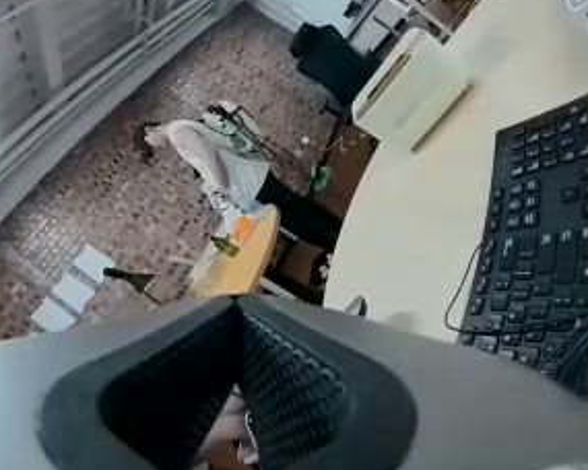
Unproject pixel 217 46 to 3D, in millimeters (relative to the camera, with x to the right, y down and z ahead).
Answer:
(-987, -2499, 3539)

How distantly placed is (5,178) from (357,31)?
11.420 feet

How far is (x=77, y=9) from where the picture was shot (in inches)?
69.24

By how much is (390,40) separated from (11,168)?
4.512 m

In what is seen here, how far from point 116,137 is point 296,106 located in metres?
2.302

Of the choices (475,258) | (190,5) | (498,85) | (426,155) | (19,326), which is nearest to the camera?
(475,258)

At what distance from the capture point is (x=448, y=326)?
0.993ft

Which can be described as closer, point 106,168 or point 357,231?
point 357,231

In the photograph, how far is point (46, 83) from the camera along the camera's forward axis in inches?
73.42

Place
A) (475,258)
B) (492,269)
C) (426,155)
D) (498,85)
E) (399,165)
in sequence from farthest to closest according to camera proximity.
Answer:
1. (399,165)
2. (426,155)
3. (498,85)
4. (475,258)
5. (492,269)

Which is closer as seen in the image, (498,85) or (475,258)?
(475,258)

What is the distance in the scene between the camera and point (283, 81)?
3897mm

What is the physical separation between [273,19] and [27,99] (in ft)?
12.347

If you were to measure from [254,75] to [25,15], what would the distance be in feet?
9.370

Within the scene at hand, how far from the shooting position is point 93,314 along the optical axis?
2.225 m

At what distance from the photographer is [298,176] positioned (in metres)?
3.499

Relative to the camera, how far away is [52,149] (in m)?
2.210

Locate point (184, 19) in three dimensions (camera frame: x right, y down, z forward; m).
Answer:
(-1.288, -2.564, 2.976)

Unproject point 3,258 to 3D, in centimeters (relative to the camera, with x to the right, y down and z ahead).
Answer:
(-229.2, 35.3, 193.3)

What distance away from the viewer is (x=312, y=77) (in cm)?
250.6

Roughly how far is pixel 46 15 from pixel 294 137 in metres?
2.892

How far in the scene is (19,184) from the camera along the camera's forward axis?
6.669ft

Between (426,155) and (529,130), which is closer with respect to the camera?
(529,130)
